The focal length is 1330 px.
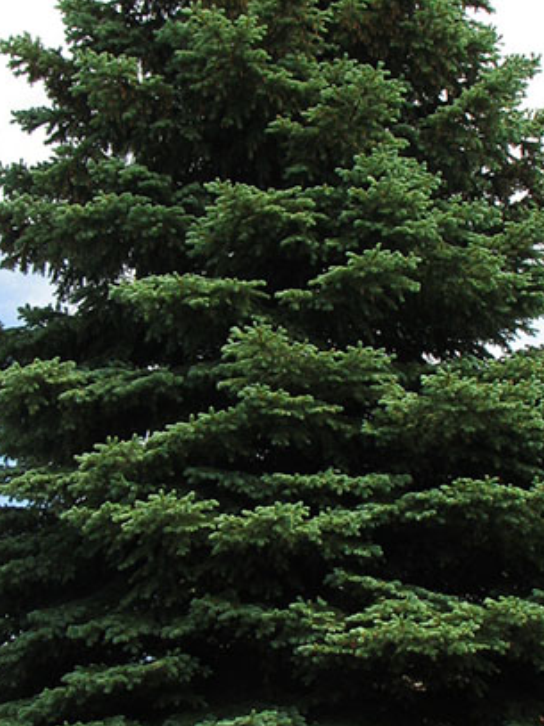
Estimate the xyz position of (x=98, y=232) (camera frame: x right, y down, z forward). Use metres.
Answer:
(-1.16, -0.87, 9.02)

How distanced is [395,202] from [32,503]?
3236mm

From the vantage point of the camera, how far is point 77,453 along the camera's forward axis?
902cm

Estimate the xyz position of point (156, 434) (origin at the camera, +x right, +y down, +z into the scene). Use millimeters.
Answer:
(-708, 438, 8147)

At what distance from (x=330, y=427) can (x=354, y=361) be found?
0.43 m

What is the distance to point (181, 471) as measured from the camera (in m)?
8.33

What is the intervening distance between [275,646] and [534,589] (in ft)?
5.13

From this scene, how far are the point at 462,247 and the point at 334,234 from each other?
0.95 meters

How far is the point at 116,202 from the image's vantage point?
29.2 feet

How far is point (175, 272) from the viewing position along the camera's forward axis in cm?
905

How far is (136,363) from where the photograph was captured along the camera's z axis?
9.49 meters

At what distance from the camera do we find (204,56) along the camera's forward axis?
898 cm

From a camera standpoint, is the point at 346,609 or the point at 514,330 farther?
the point at 514,330

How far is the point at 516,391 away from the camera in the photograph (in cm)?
808

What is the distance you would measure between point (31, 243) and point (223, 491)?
2386 mm

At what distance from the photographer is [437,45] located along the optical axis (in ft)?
31.6

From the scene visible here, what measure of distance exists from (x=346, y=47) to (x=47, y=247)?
8.60 feet

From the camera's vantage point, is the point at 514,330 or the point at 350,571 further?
the point at 514,330

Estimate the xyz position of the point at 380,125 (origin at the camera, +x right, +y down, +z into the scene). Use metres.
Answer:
(0.73, -1.58, 8.98)

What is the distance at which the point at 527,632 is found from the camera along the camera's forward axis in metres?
7.51
